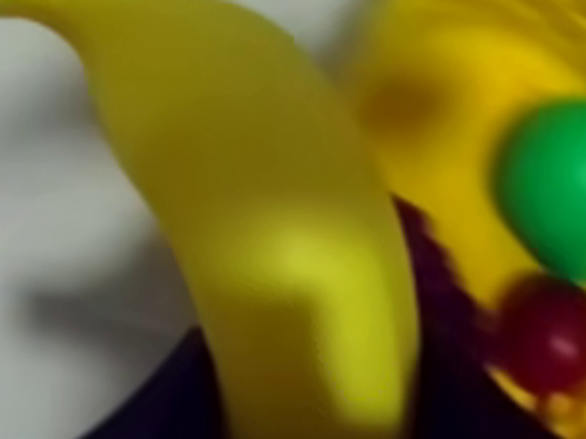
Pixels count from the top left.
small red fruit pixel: (546, 334)
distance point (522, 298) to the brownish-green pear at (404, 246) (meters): Not in this picture
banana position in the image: (237, 146)
